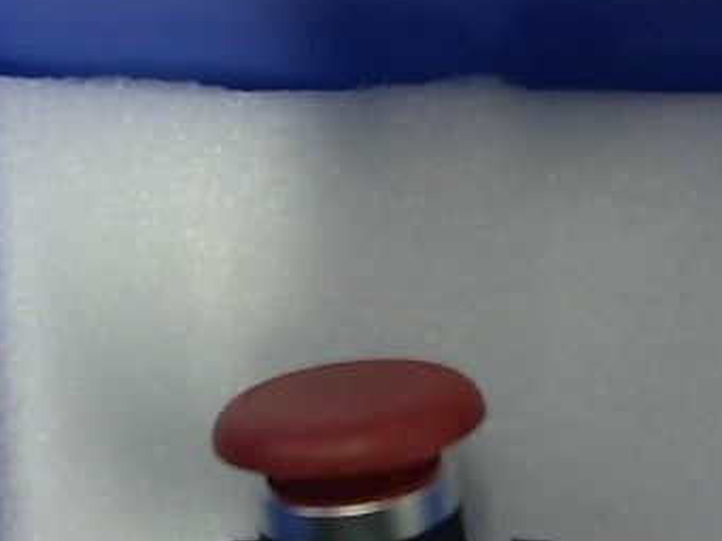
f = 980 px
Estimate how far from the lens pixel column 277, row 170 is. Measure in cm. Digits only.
16.6
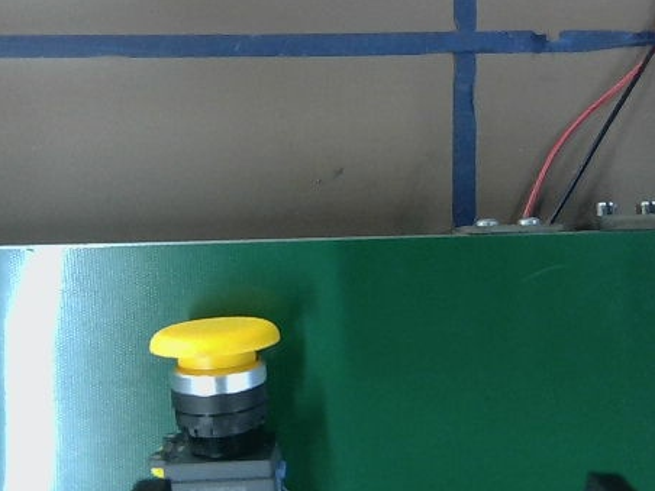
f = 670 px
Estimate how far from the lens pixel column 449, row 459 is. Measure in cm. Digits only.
22.6
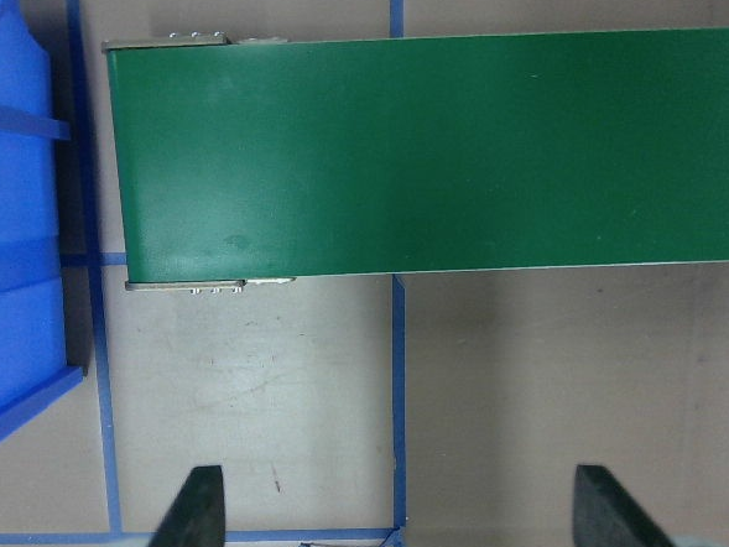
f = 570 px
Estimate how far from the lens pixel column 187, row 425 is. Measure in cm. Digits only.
46.7
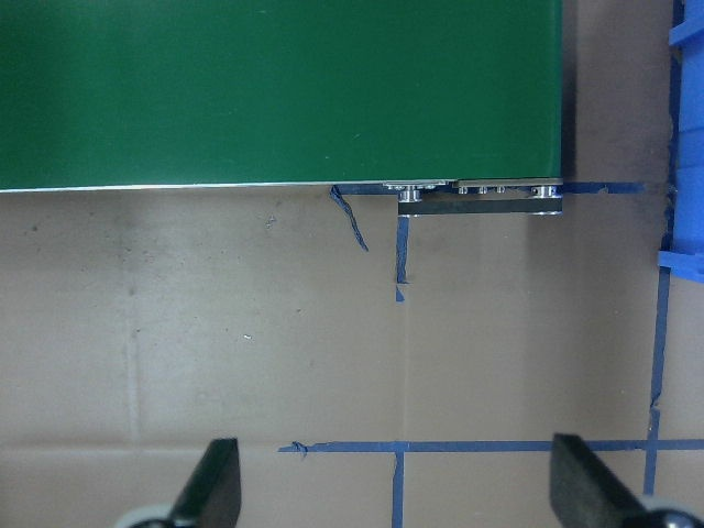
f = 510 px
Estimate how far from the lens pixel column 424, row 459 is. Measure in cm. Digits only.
47.7
